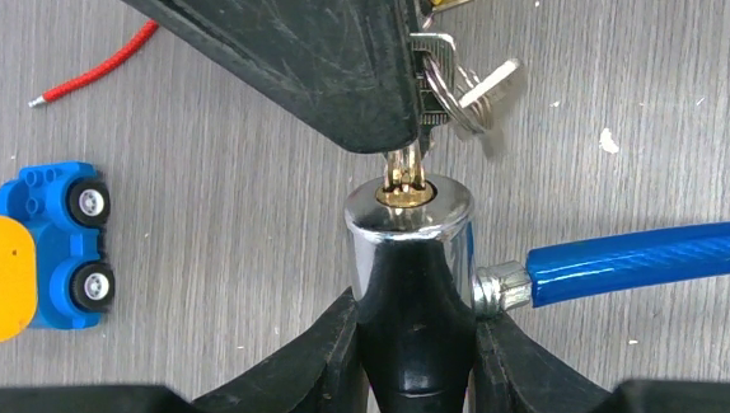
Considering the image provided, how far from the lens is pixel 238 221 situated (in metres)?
0.301

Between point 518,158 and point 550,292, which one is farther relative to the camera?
point 518,158

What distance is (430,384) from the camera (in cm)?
10.7

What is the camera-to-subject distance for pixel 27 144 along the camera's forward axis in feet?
1.238

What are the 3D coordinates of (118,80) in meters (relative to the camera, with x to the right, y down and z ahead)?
(-0.143, -0.074, 0.344)

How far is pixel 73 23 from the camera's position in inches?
14.27

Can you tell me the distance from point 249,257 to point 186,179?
60 mm

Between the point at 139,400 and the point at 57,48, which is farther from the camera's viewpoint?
the point at 57,48

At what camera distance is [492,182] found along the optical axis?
9.47 inches

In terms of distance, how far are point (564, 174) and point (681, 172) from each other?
4.6cm

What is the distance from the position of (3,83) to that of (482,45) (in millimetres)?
322

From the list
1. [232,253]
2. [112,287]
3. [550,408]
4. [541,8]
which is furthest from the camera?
[112,287]

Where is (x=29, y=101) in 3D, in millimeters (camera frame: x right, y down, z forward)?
(-212, -67, 377)

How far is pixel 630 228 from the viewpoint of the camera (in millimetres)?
214

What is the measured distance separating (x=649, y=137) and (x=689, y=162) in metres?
0.018

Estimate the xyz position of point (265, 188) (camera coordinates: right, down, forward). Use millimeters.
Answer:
(-51, -9, 294)

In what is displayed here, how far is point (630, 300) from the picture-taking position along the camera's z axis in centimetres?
21.2

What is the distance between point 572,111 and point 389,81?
0.167 meters

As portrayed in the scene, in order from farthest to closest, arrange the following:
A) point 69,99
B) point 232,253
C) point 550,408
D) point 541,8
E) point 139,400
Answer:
point 69,99 > point 232,253 > point 541,8 > point 550,408 > point 139,400

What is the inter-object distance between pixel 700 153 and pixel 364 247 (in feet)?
0.561

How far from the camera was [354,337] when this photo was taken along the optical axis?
0.109 metres

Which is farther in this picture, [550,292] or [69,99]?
[69,99]

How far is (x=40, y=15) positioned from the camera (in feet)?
1.232
